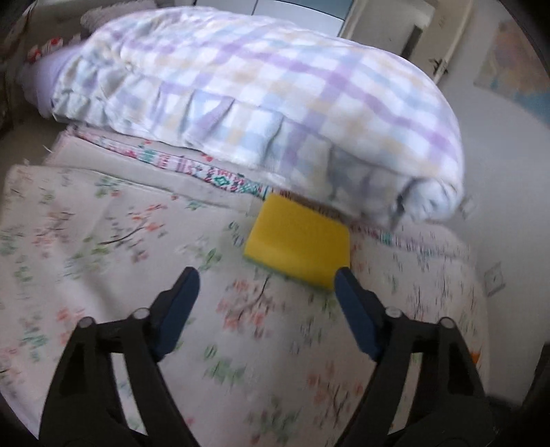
Set the gripper width for the sponge at (295, 241): how wide is it?
A. 0.041m
B. 0.061m

B. 0.061m

